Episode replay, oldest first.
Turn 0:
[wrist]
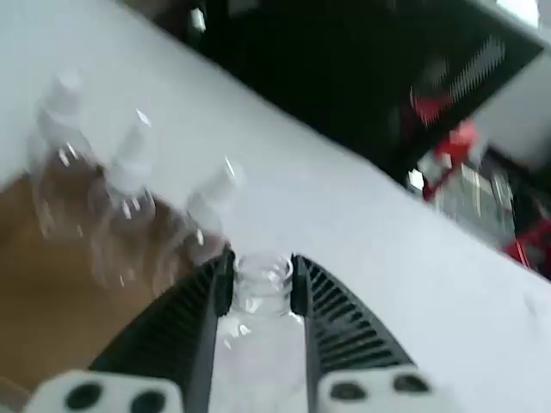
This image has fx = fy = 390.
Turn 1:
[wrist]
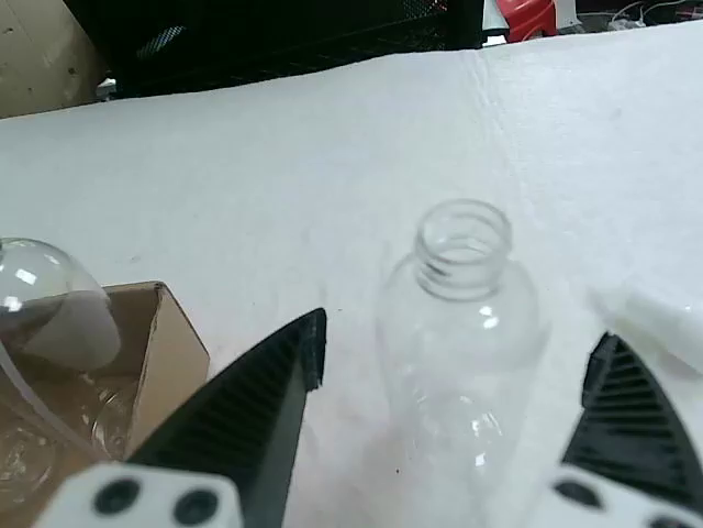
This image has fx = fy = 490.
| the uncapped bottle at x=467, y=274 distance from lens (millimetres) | 259 |
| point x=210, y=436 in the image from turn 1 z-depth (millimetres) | 90 |
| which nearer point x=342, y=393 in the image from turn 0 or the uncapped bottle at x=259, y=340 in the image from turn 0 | point x=342, y=393 in the image from turn 0 |
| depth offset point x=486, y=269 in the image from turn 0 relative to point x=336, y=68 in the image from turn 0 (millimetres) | -96 |
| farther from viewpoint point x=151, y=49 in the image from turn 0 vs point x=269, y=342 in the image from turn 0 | point x=151, y=49 in the image from turn 0 |
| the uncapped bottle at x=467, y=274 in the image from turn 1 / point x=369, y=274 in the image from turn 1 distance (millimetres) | 52 |
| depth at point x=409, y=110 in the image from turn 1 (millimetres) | 374 |
